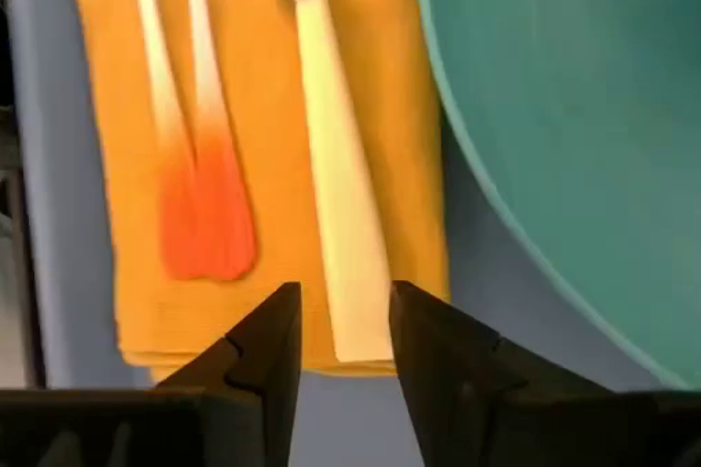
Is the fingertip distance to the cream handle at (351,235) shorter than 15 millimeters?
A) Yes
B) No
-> B
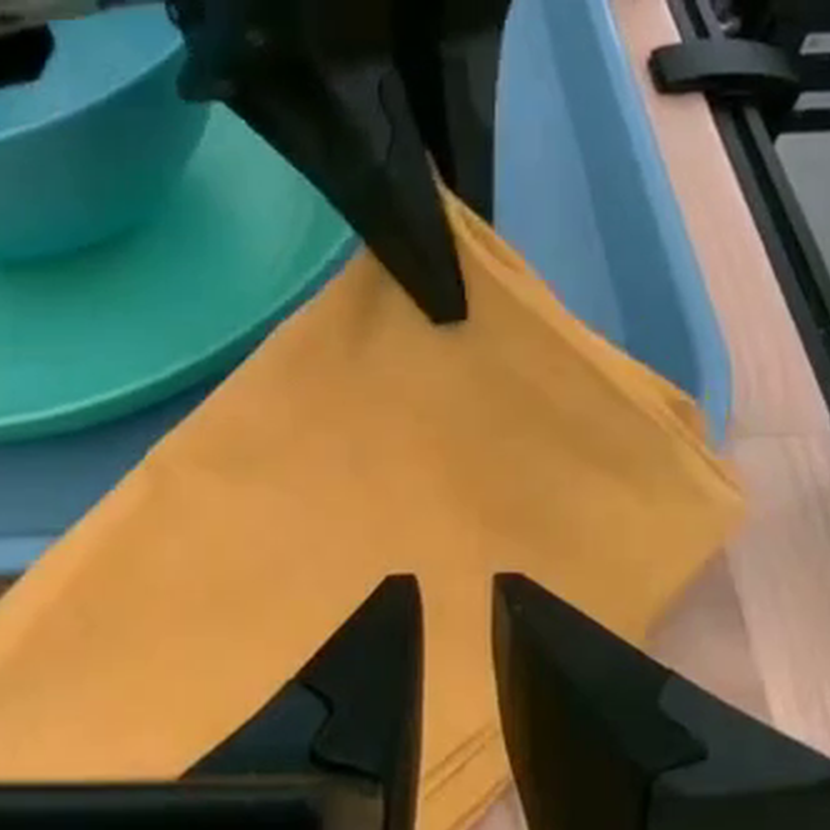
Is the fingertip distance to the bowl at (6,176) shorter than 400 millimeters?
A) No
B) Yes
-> B
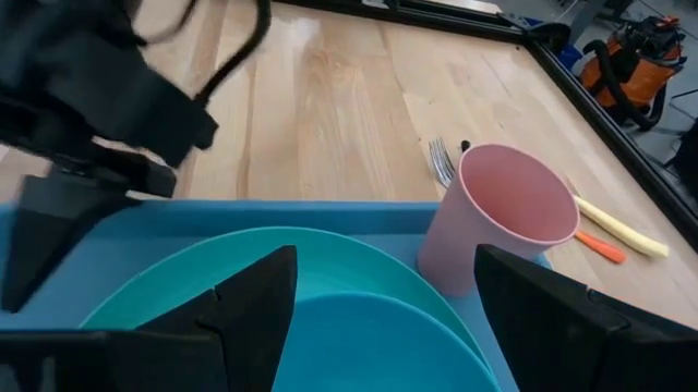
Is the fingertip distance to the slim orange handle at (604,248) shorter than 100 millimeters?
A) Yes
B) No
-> B
